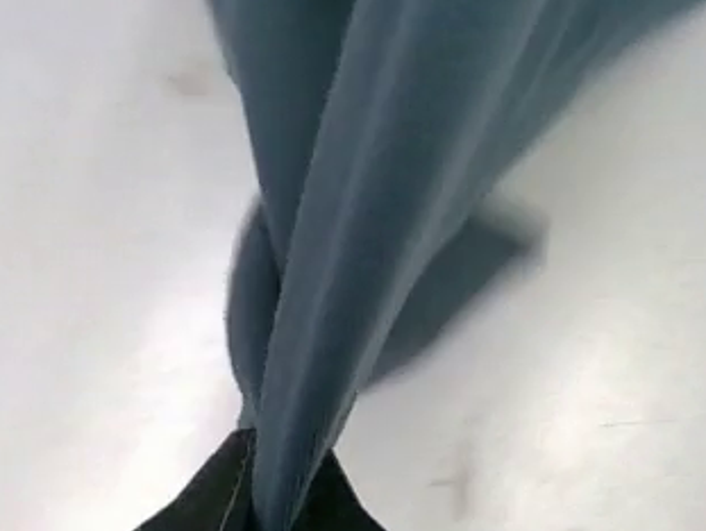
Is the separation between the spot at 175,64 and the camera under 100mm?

no

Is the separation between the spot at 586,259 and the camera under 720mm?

yes

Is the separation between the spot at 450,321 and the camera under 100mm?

no

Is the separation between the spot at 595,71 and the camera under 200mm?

no

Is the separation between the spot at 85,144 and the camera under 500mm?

yes

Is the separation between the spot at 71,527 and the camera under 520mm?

yes

